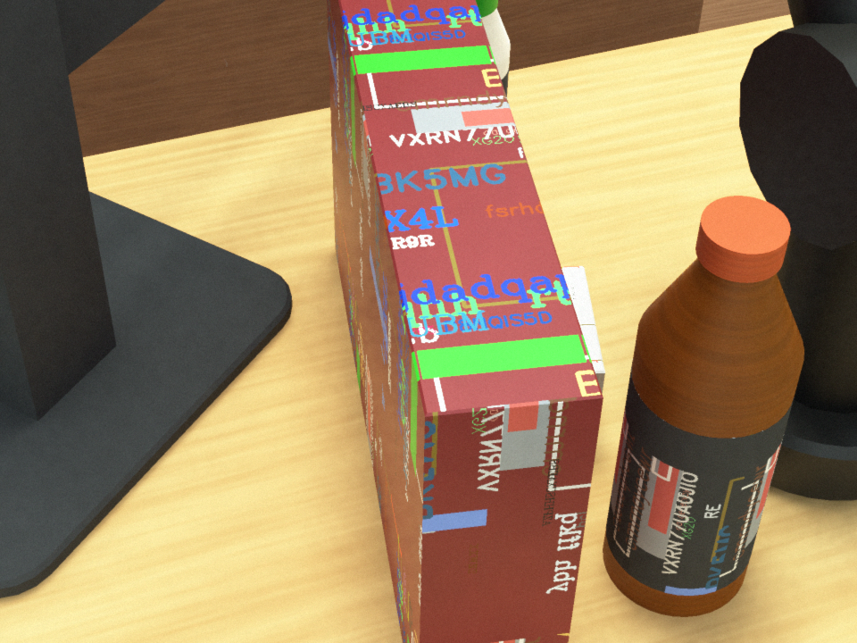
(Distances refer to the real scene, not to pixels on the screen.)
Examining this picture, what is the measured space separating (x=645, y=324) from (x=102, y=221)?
1.098ft

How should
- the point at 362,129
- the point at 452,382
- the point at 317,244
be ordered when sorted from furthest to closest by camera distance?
1. the point at 317,244
2. the point at 362,129
3. the point at 452,382

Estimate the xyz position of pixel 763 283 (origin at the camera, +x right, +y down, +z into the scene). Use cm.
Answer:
(11.4, -1.3, 52.4)

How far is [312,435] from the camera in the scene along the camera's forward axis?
694 mm

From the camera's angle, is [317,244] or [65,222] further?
[317,244]

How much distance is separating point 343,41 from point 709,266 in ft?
0.612

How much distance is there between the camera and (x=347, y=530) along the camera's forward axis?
2.154 ft

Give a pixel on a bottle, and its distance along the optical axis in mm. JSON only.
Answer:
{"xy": [704, 416], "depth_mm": 544}

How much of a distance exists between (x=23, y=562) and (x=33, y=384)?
8.2 centimetres

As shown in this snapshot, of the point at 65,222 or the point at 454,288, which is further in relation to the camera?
the point at 65,222

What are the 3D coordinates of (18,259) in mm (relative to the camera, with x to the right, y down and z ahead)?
(-167, -25, 627)

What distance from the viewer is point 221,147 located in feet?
2.758

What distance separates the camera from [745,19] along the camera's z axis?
263.2 centimetres

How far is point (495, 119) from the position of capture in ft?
1.857

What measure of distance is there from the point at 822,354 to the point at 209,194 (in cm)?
33.8

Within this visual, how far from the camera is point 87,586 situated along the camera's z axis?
634mm

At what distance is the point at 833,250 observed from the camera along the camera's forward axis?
1.991 ft

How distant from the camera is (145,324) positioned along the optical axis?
72.9cm
